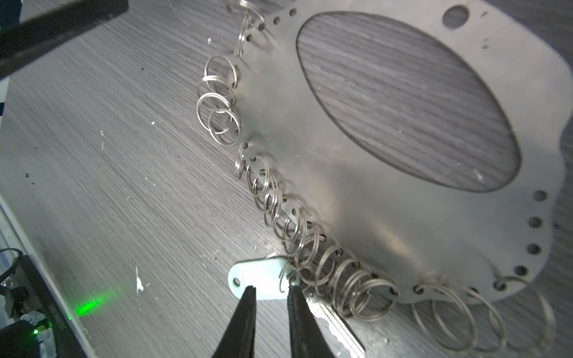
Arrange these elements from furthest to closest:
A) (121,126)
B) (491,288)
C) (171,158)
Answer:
(121,126) → (171,158) → (491,288)

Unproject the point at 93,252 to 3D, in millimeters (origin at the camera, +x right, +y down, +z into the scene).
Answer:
(-171, 63, 191)

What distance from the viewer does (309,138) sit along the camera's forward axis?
0.110 meters

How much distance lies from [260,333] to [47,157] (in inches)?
11.14

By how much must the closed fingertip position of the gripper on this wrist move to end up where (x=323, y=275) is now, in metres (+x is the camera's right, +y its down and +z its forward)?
(0.028, -0.003, 0.014)

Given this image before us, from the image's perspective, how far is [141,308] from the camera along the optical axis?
0.166 metres

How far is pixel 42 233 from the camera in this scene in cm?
22.9

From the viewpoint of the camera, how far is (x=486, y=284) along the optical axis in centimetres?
8.3

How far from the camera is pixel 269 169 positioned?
11.9 centimetres

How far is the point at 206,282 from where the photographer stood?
13.9 cm

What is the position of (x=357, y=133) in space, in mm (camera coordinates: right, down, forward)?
(42, -22, 101)

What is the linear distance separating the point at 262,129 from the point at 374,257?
8.8 cm

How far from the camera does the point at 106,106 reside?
0.177 metres

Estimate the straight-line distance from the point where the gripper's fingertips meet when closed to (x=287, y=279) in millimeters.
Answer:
23

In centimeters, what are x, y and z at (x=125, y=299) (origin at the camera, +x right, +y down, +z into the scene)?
(-12.8, 9.6, 17.4)

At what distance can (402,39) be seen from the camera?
93 millimetres

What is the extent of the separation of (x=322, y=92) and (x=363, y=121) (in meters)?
0.026

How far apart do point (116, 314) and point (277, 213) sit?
0.182m

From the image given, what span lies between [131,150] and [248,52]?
0.398 feet

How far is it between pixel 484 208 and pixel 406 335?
2.51 inches

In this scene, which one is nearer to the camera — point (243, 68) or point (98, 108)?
point (243, 68)

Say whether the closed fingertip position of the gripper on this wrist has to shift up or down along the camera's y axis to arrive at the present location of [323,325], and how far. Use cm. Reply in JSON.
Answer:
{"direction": "down", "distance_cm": 2.3}

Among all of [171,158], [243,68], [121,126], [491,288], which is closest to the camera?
[491,288]

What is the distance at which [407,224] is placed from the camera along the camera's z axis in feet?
0.306

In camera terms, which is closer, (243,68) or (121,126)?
(243,68)

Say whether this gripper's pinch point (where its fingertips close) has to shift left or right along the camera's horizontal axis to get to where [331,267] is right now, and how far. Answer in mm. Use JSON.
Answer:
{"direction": "right", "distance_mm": 32}

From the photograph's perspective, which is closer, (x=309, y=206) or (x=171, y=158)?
(x=309, y=206)
